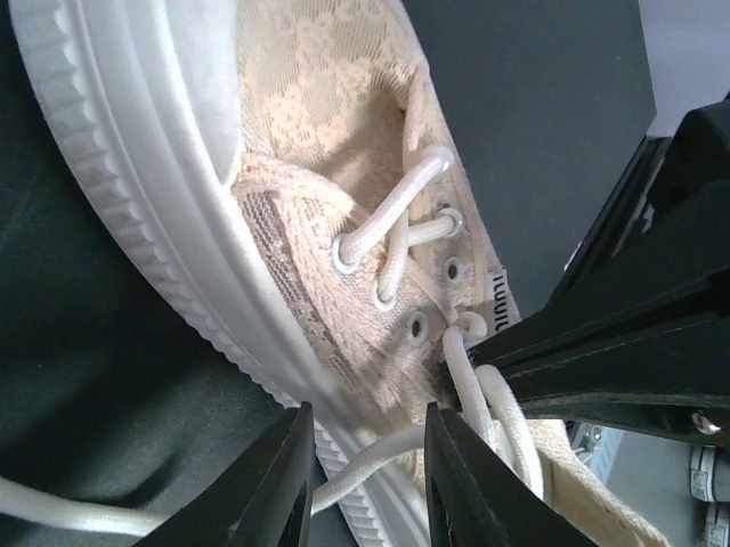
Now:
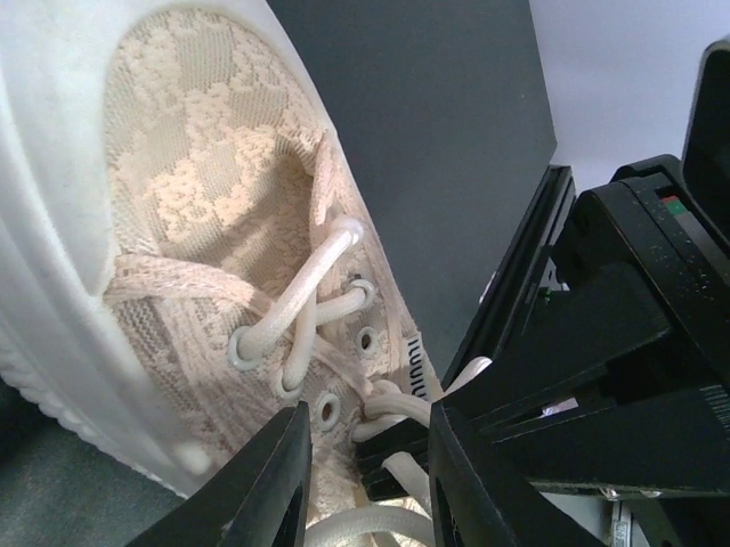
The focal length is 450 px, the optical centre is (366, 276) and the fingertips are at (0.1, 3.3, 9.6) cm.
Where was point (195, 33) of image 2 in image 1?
out of view
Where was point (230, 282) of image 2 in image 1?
[334, 190]
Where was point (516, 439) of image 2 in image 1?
[605, 352]
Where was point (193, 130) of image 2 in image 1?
[301, 57]
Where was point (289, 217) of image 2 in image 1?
[381, 151]
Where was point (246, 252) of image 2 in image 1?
[343, 178]
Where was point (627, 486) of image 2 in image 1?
[716, 396]
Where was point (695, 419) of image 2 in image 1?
out of view
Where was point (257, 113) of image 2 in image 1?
[356, 44]
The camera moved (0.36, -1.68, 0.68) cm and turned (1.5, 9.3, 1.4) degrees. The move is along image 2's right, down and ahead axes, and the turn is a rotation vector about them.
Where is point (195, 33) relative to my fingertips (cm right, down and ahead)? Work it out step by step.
In image 1: out of view, so can't triangulate
Depth by eye ≈ 8.2 cm
Right of the camera = (x - centre x) · depth / focal length = (195 - 366) · 8.2 / 450 = -3.1 cm
Down from the camera = (y - centre y) · depth / focal length = (33 - 276) · 8.2 / 450 = -4.4 cm
From the fingertips = (right, down, depth) - fingertips = (-3.1, -4.4, 8.2) - (0.1, 3.3, 9.6) = (-3.2, -7.7, -1.4) cm
Is that point where the fingertips would close? no
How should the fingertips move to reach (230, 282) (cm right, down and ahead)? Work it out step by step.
In image 1: (334, 190)
Lens distortion: small
Without the rotation = (334, 190) rotated by (-1.5, -9.3, -1.4) degrees = (257, 202)
Parallax in y = 202 - 282 = -80 px
Pixels from centre = 202 - 276 = -74 px
Depth = (focal length · move down - pixels from centre · move ahead) / parallax = (450 · (-1.68) - (-74) · 0.68) / (-80) = (-756 - (-50.32)) / (-80) = -705.68 / (-80) = 8.8 cm
Right of the camera = (x - centre x) · depth / focal length = (230 - 366) · 8.8 / 450 = -2.7 cm
Down from the camera = (y - centre y) · depth / focal length = (282 - 276) · 8.8 / 450 = 0.1 cm
From the fingertips = (right, down, depth) - fingertips = (-2.7, 0.1, 8.8) - (0.1, 3.3, 9.6) = (-2.8, -3.2, -0.8) cm
Is that point where the fingertips would close? no
